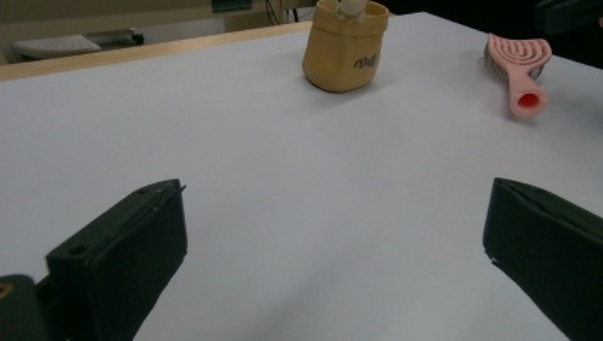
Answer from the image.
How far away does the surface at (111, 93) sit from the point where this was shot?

11.5 in

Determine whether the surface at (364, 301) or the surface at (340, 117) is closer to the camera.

the surface at (364, 301)

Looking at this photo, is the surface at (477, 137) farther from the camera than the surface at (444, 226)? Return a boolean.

true

